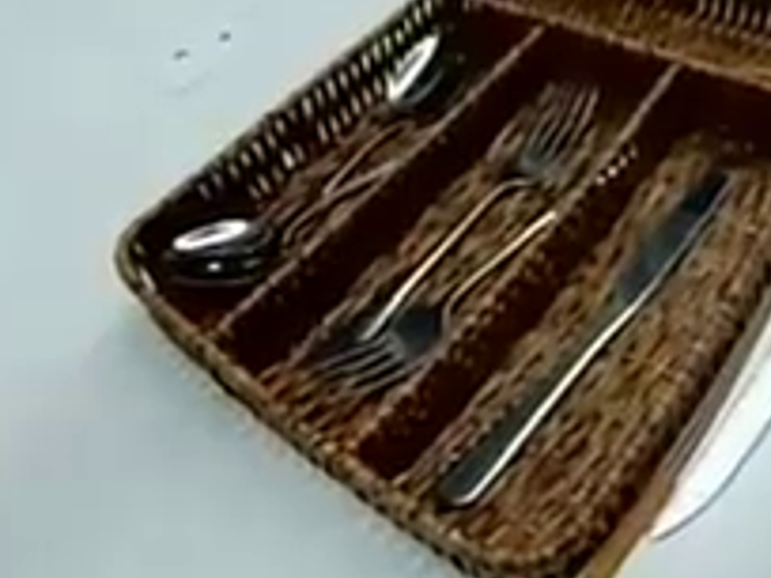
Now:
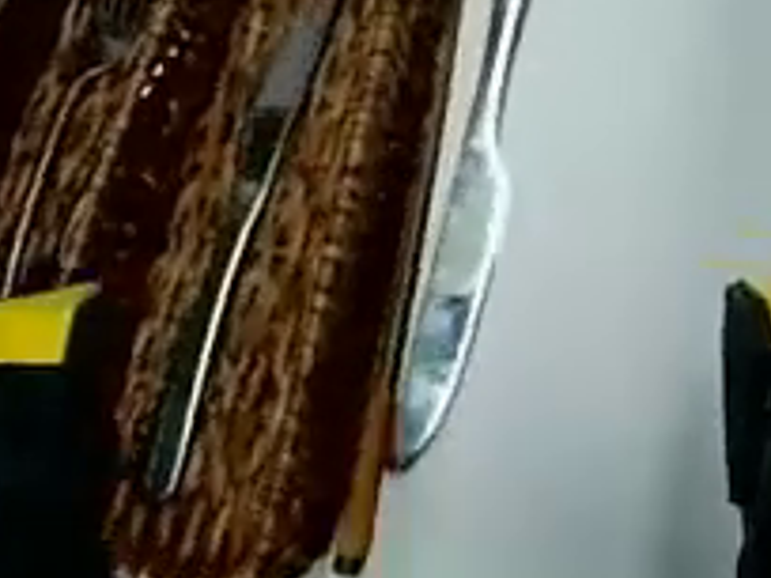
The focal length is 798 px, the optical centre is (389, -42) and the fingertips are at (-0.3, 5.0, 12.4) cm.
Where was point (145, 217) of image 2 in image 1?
[525, 300]
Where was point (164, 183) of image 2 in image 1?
[553, 281]
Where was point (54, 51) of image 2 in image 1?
[483, 157]
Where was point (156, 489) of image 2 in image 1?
[452, 495]
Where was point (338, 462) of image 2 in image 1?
[622, 509]
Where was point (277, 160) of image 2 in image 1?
[649, 292]
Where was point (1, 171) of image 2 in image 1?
[409, 229]
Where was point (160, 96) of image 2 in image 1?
[583, 215]
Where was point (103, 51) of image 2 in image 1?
[524, 169]
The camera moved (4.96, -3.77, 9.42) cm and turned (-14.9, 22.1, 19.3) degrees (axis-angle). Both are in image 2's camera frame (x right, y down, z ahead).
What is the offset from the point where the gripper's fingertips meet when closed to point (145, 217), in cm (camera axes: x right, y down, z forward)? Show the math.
Match in image 1: (525, 300)
Lens distortion: large, but it has little effect on this depth
With the camera's turn undone = (525, 300) rotated by (14.9, -22.1, -19.3) degrees = (283, 65)
Shift in y = 65 - 217 = -152 px
Pixels from centre = 65 - (-42) = 107 px
Depth = (focal length · move down - pixels from centre · move ahead) / shift = (798 · (-3.77) - 107 · 9.42) / (-152) = (-3008.46 - 1007.94) / (-152) = -4016.4 / (-152) = 26.4 cm
Right of the camera ≈ -8.7 cm
Down from the camera ≈ 9.2 cm
From the fingertips = (right, down, depth) - fingertips = (-8.7, 9.2, 26.4) - (-0.3, 5.0, 12.4) = (-8.4, 4.2, 14.0) cm
Between the fingers? no
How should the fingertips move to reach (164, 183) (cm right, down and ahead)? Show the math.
Match in image 1: (553, 281)
Lens distortion: large, but it has little effect on this depth
With the camera's turn undone = (553, 281) rotated by (14.9, -22.1, -19.3) degrees = (302, 39)
Shift in y = 39 - 183 = -144 px
Pixels from centre = 39 - (-42) = 81 px
Depth = (focal length · move down - pixels from centre · move ahead) / shift = (798 · (-3.77) - 81 · 9.42) / (-144) = (-3008.46 - 763.02) / (-144) = -3771.48 / (-144) = 26.2 cm
Right of the camera ≈ -7.8 cm
Down from the camera ≈ 7.8 cm
From the fingertips = (right, down, depth) - fingertips = (-7.8, 7.8, 26.2) - (-0.3, 5.0, 12.4) = (-7.5, 2.8, 13.8) cm
Between the fingers? no
